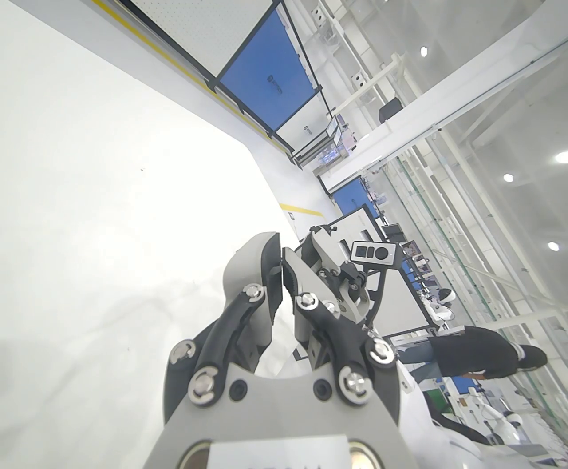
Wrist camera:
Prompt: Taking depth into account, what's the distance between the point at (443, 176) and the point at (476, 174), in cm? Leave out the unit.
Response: 47.6

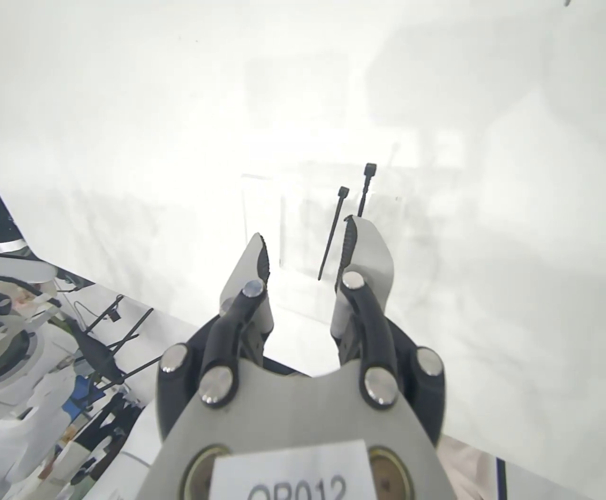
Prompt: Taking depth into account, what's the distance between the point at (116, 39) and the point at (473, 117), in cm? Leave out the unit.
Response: 27.6

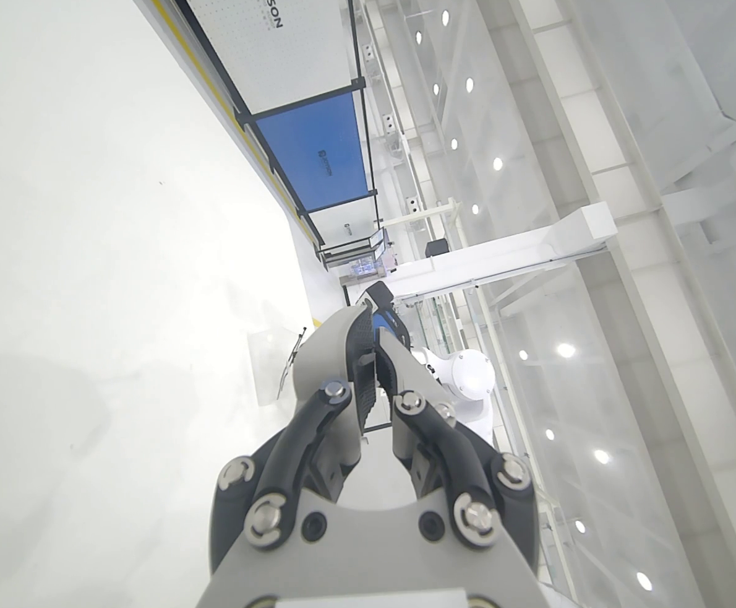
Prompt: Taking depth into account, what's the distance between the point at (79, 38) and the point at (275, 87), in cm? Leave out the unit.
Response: 220.9

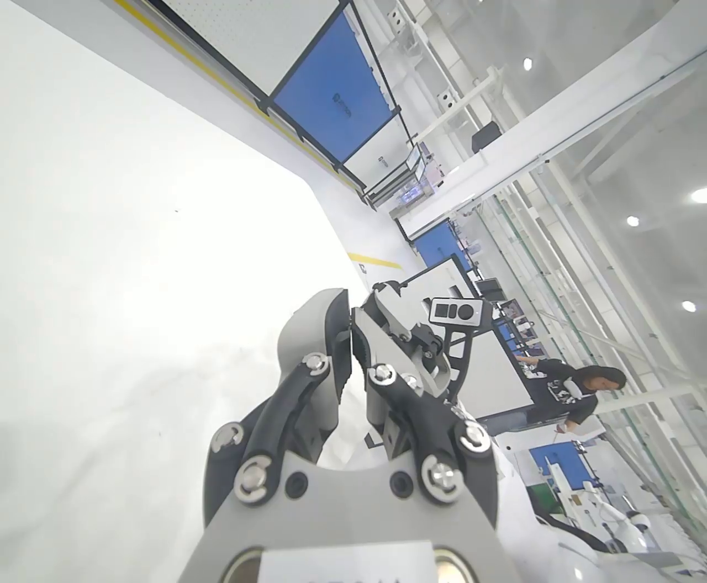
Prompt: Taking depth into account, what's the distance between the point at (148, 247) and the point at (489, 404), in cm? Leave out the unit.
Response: 91.6

